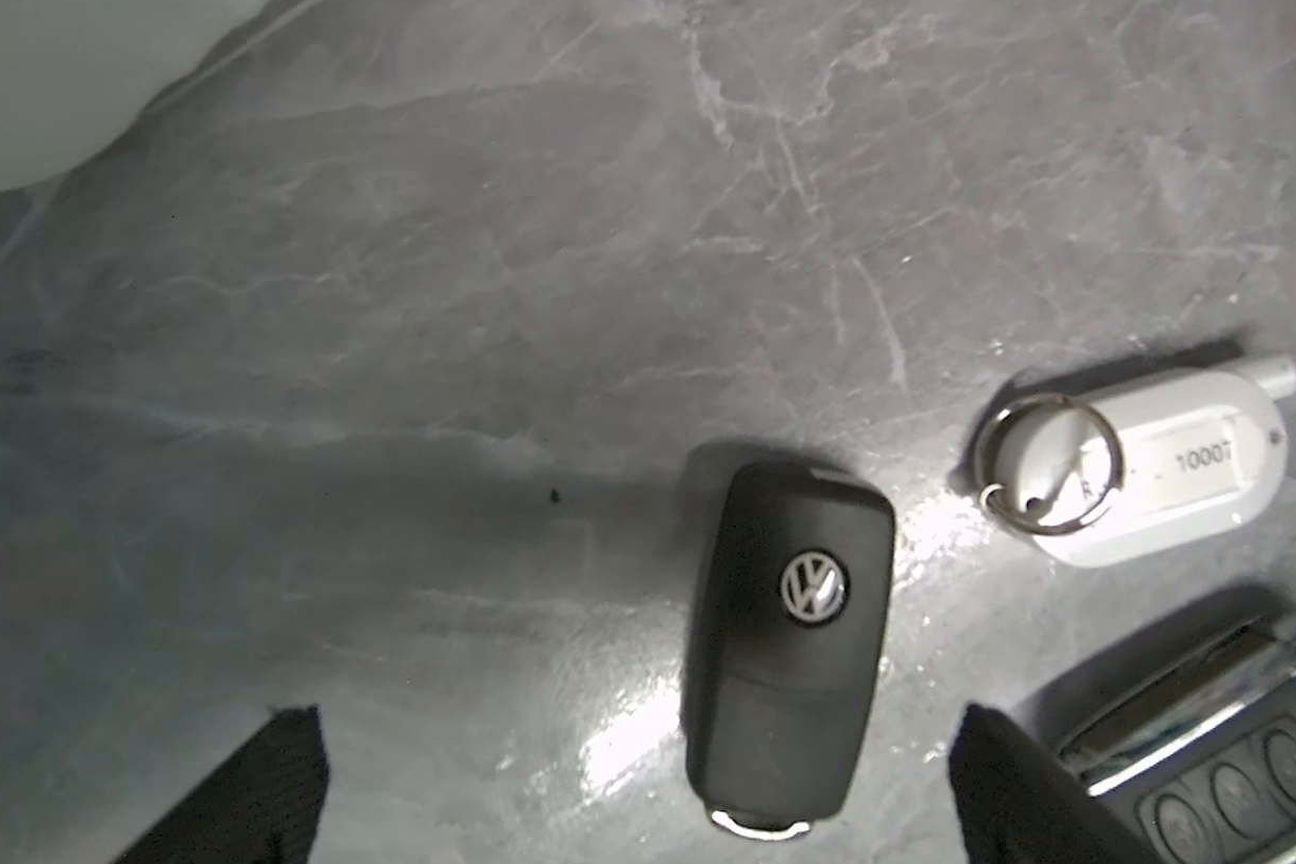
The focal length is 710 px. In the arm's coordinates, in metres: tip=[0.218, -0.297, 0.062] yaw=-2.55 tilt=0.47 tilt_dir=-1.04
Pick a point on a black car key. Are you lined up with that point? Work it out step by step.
Black car key: pixel (784, 637)
Spot straight below the gripper: (647, 602)
Offset right in the picture ≈ 0.025 m
Offset up in the picture ≈ 0.000 m
Picture right, in the arm's axes = (cos(yaw), sin(yaw)) = (cos(-2.55), sin(-2.55)) = (-0.830, -0.558)
Picture up, in the arm's axes = (-sin(yaw), cos(yaw)) = (0.558, -0.830)
Move = offset right × picture right + offset up × picture up = 0.025 × (-0.830, -0.558) + 0.000 × (0.558, -0.830) = (-0.021, -0.014) m
New position = tip + move = (0.218, -0.297) + (-0.021, -0.014) = (0.197, -0.311) m
Distance to move = √((-0.021)² + (-0.014)²) = 0.025 m
Lined up (within 0.02 m)? 0.025 ≥ 0.02, so no
